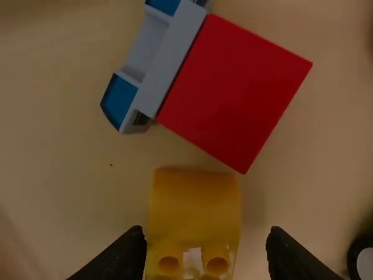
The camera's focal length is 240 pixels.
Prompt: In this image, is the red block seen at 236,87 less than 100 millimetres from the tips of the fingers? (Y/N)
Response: Y

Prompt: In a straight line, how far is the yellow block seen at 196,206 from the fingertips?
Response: around 19 millimetres

